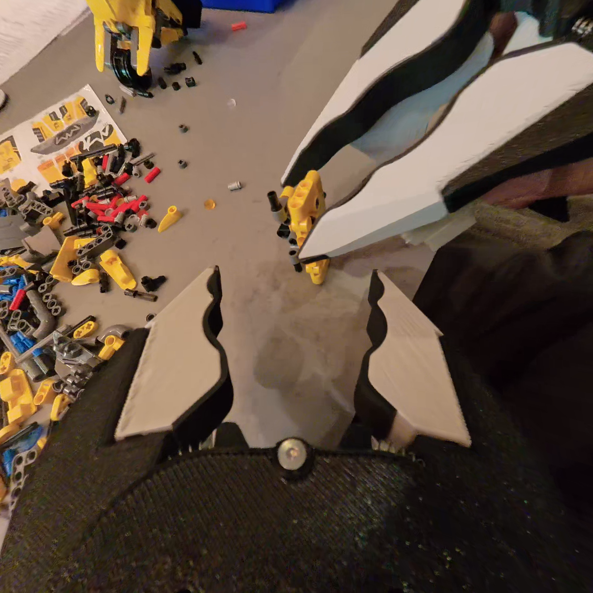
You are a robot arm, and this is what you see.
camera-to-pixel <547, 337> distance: 19 cm
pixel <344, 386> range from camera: 14 cm
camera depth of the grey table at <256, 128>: 22 cm
